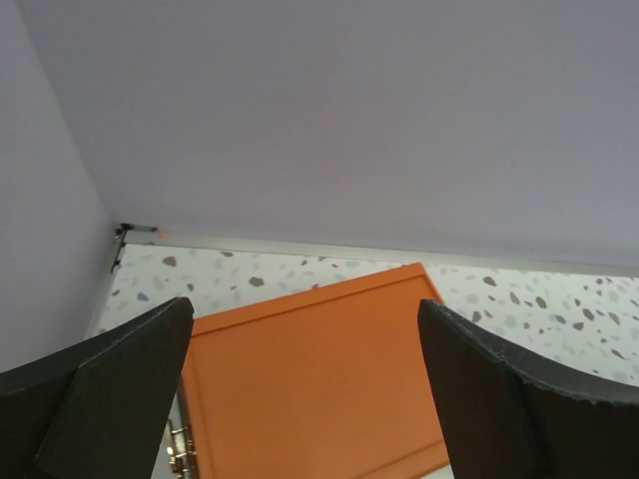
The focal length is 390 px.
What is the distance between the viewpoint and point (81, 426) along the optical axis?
0.079 m

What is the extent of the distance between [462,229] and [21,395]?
0.554 metres

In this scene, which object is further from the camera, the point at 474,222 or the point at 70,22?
the point at 474,222

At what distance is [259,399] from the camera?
284mm

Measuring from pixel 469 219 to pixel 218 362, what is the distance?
391 millimetres

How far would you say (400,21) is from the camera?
31.7 centimetres

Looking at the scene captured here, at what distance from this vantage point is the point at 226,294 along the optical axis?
1.612 ft

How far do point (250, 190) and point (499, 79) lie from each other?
300 mm

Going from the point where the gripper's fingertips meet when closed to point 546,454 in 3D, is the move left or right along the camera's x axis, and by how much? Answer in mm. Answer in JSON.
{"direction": "right", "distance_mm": 46}

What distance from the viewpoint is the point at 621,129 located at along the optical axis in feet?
1.341

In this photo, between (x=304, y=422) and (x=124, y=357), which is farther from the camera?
(x=304, y=422)

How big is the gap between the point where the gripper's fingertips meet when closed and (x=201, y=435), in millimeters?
176

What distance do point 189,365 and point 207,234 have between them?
287 mm

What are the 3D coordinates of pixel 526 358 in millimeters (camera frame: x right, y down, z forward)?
(46, 27, 88)

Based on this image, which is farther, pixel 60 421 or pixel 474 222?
pixel 474 222

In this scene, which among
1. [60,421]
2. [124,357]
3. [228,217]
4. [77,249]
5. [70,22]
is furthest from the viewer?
[228,217]

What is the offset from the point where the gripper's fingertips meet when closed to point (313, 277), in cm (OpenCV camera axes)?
(-0.9, 2.3, 37.8)

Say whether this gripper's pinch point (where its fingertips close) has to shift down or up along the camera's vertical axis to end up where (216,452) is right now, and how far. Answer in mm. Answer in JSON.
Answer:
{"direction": "down", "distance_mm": 117}

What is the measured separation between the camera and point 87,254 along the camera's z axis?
1.566ft

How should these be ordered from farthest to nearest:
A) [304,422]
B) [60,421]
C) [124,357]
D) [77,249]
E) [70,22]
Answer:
[77,249]
[70,22]
[304,422]
[124,357]
[60,421]

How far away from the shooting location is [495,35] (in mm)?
326

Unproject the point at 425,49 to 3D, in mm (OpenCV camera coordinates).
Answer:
(87, -168, 336)

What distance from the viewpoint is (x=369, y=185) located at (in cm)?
48.1

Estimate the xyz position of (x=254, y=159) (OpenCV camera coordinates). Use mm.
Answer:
(-82, -95, 445)

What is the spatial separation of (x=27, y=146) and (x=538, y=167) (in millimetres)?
530

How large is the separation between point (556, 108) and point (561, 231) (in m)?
0.242

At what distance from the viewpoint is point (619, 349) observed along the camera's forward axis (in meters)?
0.528
